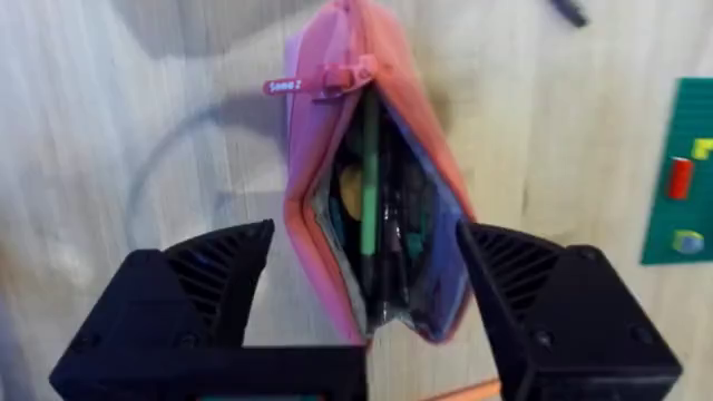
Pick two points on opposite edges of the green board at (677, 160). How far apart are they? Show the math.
True size ≈ 15.1 cm
Edges: (677, 91), (677, 262)
Size in the image = 262 - 91 = 171 px
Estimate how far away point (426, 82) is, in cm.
29.5
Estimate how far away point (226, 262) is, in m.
0.152
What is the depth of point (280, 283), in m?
0.321
